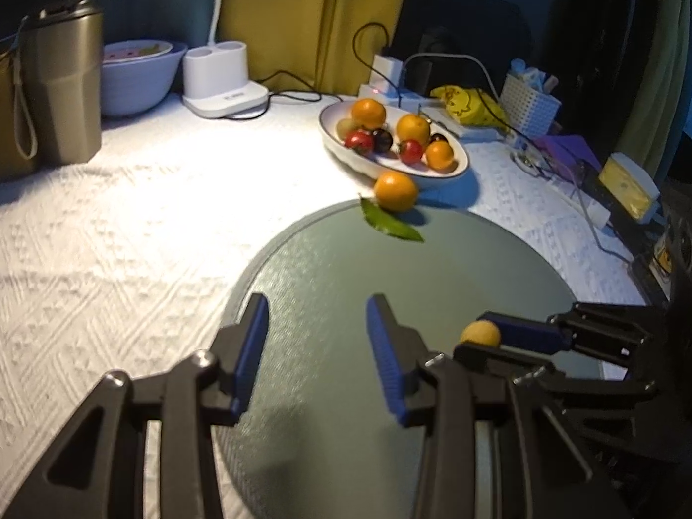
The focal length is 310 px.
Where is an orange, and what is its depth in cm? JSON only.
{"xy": [396, 192], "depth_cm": 24.1}
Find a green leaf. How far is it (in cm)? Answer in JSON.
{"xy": [379, 219], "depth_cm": 24.4}
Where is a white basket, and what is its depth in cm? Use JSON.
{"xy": [531, 109], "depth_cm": 42.9}
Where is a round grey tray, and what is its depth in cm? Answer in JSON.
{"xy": [318, 458], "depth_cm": 11.5}
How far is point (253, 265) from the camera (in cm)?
19.4
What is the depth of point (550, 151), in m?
0.40
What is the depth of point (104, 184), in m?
0.22
